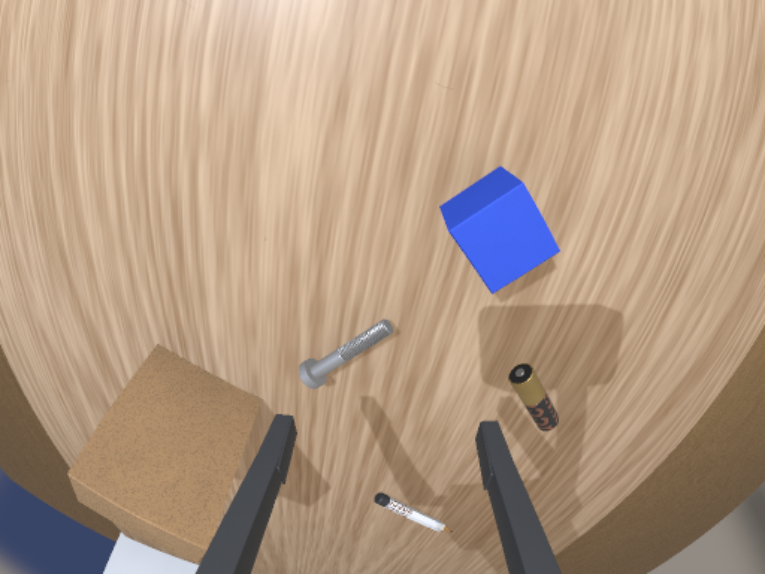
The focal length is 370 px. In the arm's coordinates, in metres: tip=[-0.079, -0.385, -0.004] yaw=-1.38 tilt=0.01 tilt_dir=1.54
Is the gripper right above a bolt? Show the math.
Bolt: at (317, 371)
Spot straight below the gripper: (390, 330)
Error right in the picture ≈ -0.035 m
Error up in the picture ≈ -0.019 m
Picture right, in the arm's axes = (cos(yaw), sin(yaw)) = (cos(-1.38), sin(-1.38)) = (0.190, -0.982)
Picture up, in the arm's axes = (-sin(yaw), cos(yaw)) = (0.982, 0.190)
Move = error right · picture right + error up · picture up = -0.035 · (0.190, -0.982) + (-0.019) · (0.982, 0.190) = (-0.025, 0.031) m
Target = tip + move = (-0.079, -0.385) + (-0.025, 0.031) = (-0.104, -0.354) m
Length of the move = √((-0.025)² + 0.031²) = 0.040 m
Lined up (within 0.02 m)? 0.040 ≥ 0.02, so no
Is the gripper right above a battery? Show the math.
Battery: at (534, 396)
Spot straight below the gripper: (390, 330)
Error right in the picture ≈ 0.077 m
Error up in the picture ≈ -0.031 m
Picture right, in the arm's axes = (cos(yaw), sin(yaw)) = (cos(-1.38), sin(-1.38)) = (0.190, -0.982)
Picture up, in the arm's axes = (-sin(yaw), cos(yaw)) = (0.982, 0.190)
Move = error right · picture right + error up · picture up = 0.077 · (0.190, -0.982) + (-0.031) · (0.982, 0.190) = (-0.016, -0.082) m
Target = tip + move = (-0.079, -0.385) + (-0.016, -0.082) = (-0.095, -0.467) m
Length of the move = √((-0.016)² + (-0.082)²) = 0.084 m
Lined up (within 0.02 m)? 0.084 ≥ 0.02, so no
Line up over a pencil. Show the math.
Pencil: at (410, 513)
Spot straight below the gripper: (390, 330)
Error right in the picture ≈ 0.022 m
Error up in the picture ≈ -0.177 m
Picture right, in the arm's axes = (cos(yaw), sin(yaw)) = (cos(-1.38), sin(-1.38)) = (0.190, -0.982)
Picture up, in the arm's axes = (-sin(yaw), cos(yaw)) = (0.982, 0.190)
Move = error right · picture right + error up · picture up = 0.022 · (0.190, -0.982) + (-0.177) · (0.982, 0.190) = (-0.170, -0.055) m
Target = tip + move = (-0.079, -0.385) + (-0.170, -0.055) = (-0.249, -0.440) m
Length of the move = √((-0.170)² + (-0.055)²) = 0.179 m
Lined up already (within 0.02 m)? 0.179 ≥ 0.02, so no
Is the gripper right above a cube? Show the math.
Cube: at (499, 229)
Spot straight below the gripper: (390, 330)
Error right in the picture ≈ 0.036 m
Error up in the picture ≈ 0.063 m
Picture right, in the arm's axes = (cos(yaw), sin(yaw)) = (cos(-1.38), sin(-1.38)) = (0.190, -0.982)
Picture up, in the arm's axes = (-sin(yaw), cos(yaw)) = (0.982, 0.190)
Move = error right · picture right + error up · picture up = 0.036 · (0.190, -0.982) + 0.063 · (0.982, 0.190) = (0.069, -0.023) m
Target = tip + move = (-0.079, -0.385) + (0.069, -0.023) = (-0.010, -0.408) m
Length of the move = √(0.069² + (-0.023)²) = 0.073 m
Lined up (within 0.02 m)? 0.073 ≥ 0.02, so no
